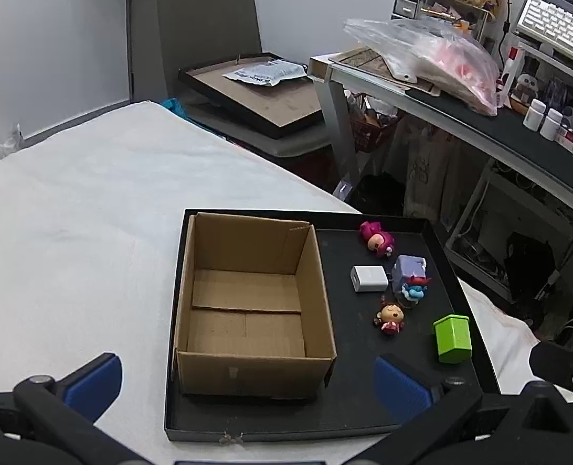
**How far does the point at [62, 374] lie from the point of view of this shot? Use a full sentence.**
From where the picture was taken, the point at [62, 374] is about 14.0 in away.

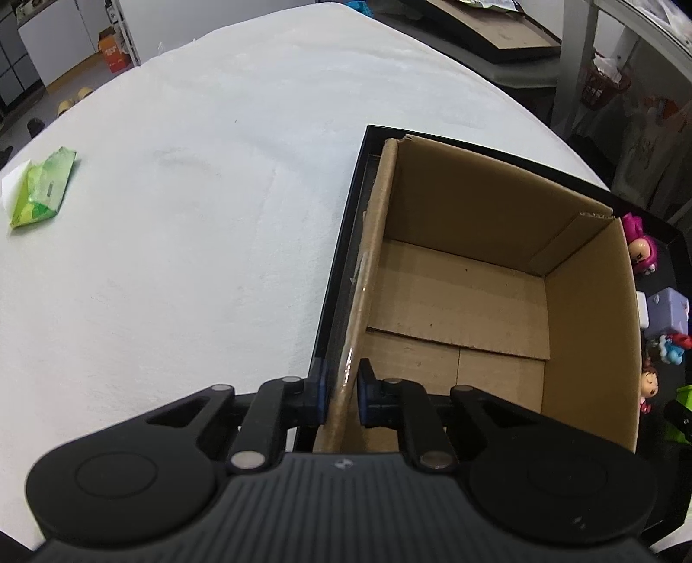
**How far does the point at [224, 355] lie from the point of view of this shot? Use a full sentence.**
From where the picture was taken, the point at [224, 355] is about 7.5 in away.

